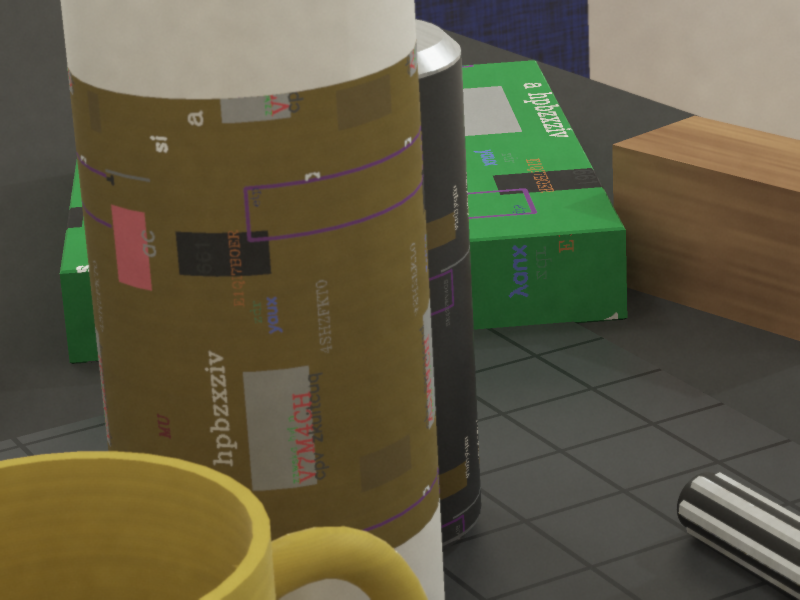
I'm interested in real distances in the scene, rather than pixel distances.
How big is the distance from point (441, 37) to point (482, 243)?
0.576ft

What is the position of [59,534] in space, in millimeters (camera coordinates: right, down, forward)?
(-65, 45, 444)

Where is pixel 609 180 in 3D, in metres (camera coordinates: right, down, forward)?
(0.080, -0.045, 0.888)

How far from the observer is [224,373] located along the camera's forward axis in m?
0.497

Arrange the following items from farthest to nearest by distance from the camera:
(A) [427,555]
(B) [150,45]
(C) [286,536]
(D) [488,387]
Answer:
(D) [488,387]
(A) [427,555]
(B) [150,45]
(C) [286,536]

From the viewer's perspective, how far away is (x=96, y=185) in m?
0.499

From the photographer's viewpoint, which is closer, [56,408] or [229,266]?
[229,266]

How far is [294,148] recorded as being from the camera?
1.575 ft

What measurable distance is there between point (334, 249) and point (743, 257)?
276 mm

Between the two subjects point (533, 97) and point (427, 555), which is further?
point (533, 97)

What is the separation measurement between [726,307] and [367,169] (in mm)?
284

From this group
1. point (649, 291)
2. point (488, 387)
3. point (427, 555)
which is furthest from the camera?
point (649, 291)

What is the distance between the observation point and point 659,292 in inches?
30.37

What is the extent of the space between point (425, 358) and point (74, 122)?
3.70 inches

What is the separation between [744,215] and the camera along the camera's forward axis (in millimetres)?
733

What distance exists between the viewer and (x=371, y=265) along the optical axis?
0.498m

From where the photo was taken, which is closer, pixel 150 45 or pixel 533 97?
pixel 150 45

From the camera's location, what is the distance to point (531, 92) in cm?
89.1

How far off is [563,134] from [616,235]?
0.103 metres

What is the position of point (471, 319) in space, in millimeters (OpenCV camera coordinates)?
(18, 5, 597)

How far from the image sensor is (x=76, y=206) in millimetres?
792

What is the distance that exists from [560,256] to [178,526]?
326 millimetres

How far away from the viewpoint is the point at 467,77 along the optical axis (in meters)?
0.915
